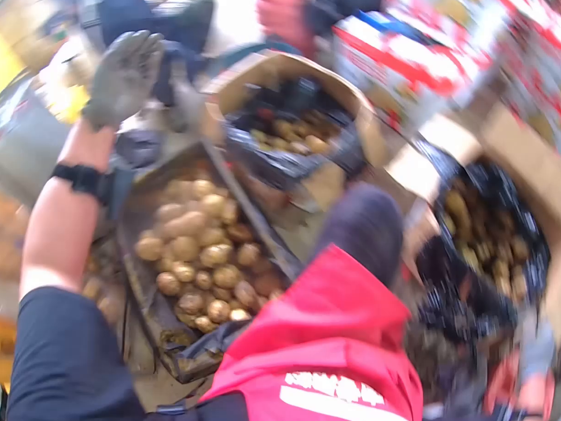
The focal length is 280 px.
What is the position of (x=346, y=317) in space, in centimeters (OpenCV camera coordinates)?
(10.6, 17.1, 42.6)

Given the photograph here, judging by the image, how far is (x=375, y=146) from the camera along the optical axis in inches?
30.97

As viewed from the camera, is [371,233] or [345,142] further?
[345,142]

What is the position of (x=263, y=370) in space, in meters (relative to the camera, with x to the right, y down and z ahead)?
(-0.028, 0.237, 0.372)

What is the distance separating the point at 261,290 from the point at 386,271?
47.7 cm

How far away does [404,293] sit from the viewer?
80.4cm

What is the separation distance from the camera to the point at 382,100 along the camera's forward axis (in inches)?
40.43

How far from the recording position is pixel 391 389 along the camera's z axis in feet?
1.140

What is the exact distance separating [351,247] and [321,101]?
0.674 metres

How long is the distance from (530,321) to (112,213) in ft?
2.225

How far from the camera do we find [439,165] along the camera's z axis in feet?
2.170

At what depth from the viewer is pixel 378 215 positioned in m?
0.424

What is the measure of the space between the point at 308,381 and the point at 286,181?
52.0cm

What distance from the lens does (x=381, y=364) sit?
1.219ft

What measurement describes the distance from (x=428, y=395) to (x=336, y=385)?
1.788 feet

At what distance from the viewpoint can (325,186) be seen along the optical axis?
759 mm

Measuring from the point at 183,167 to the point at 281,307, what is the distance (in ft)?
2.399

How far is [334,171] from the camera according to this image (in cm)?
74.4

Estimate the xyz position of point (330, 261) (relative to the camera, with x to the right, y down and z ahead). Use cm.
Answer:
(7.7, 7.9, 42.5)
